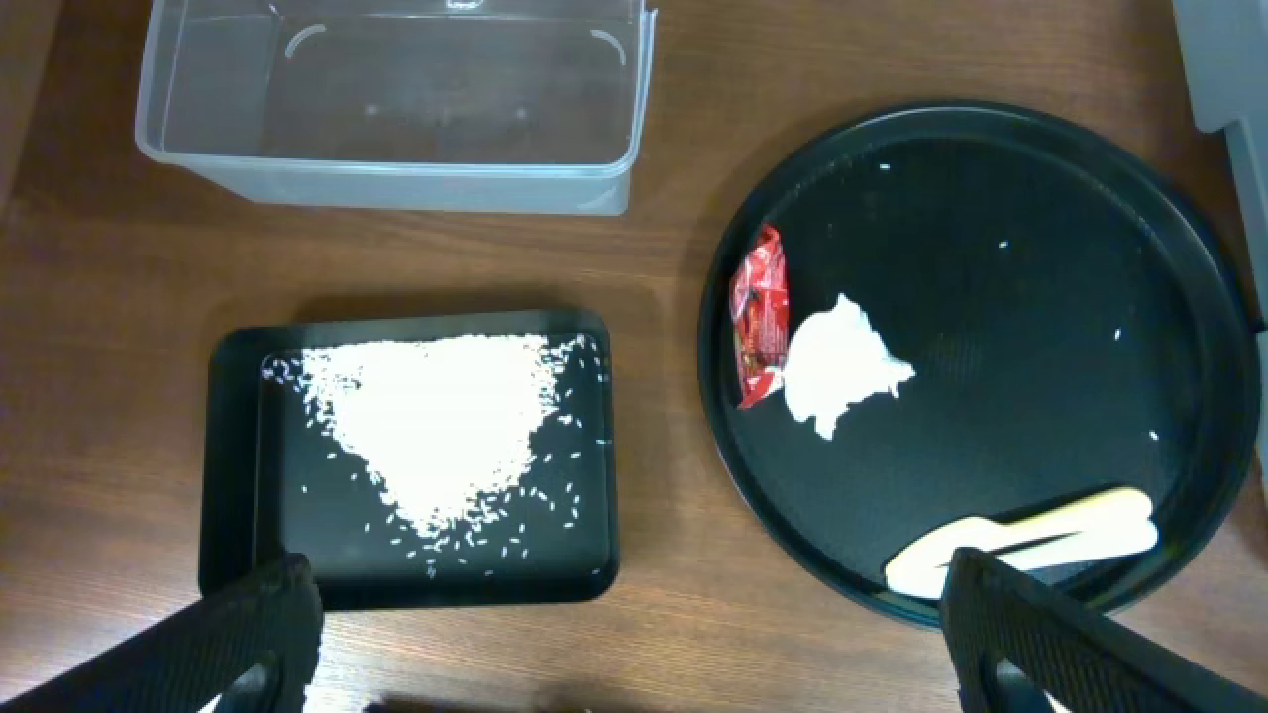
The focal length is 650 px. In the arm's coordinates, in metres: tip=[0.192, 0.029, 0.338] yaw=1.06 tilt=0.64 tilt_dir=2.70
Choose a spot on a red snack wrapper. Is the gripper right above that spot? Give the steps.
Red snack wrapper: pixel (759, 284)
Where the gripper would land: (657, 502)
Error right in the image: about 0.066 m
Error up in the image: about 0.142 m
Image right, in the arm's axes = (cos(yaw), sin(yaw)) = (cos(1.06), sin(1.06)) = (0.489, 0.872)
Image up, in the arm's axes = (-sin(yaw), cos(yaw)) = (-0.872, 0.489)
Move = error right * image right + error up * image up = 0.066 * (0.489, 0.872) + 0.142 * (-0.872, 0.489) = (-0.092, 0.127) m
Goal = tip + move = (0.192, 0.029) + (-0.092, 0.127) = (0.100, 0.156) m
Distance to move = sqrt((-0.092)^2 + 0.127^2) = 0.157 m
Lined up (within 0.02 m)? 0.157 >= 0.02, so no
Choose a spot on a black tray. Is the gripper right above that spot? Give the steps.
Black tray: pixel (284, 502)
Where the gripper would land: (657, 502)
Error right in the image: about -0.258 m
Error up in the image: about -0.004 m
Image right, in the arm's axes = (cos(yaw), sin(yaw)) = (cos(1.06), sin(1.06)) = (0.489, 0.872)
Image up, in the arm's axes = (-sin(yaw), cos(yaw)) = (-0.872, 0.489)
Move = error right * image right + error up * image up = -0.258 * (0.489, 0.872) + (-0.004) * (-0.872, 0.489) = (-0.123, -0.227) m
Goal = tip + move = (0.192, 0.029) + (-0.123, -0.227) = (0.069, -0.198) m
Distance to move = sqrt((-0.123)^2 + (-0.227)^2) = 0.258 m
Lined up (within 0.02 m)? 0.258 >= 0.02, so no
